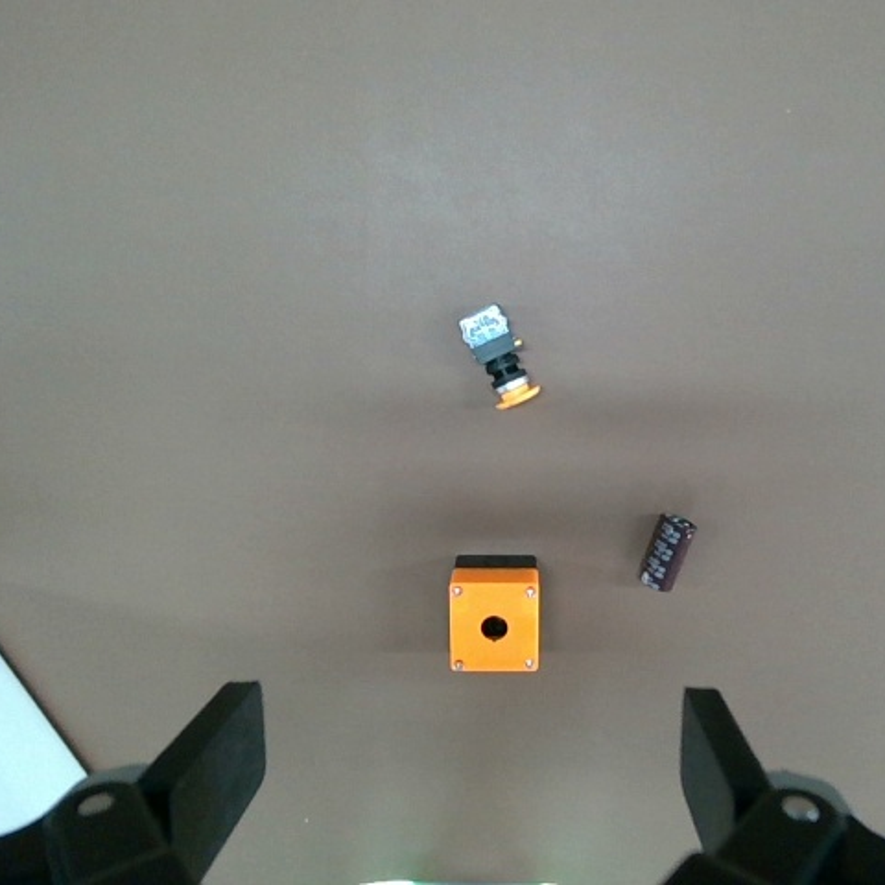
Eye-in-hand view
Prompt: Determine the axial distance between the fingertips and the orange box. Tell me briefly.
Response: Still 411 mm.

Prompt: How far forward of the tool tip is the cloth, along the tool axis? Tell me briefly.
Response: This photo doesn't show any cloth.

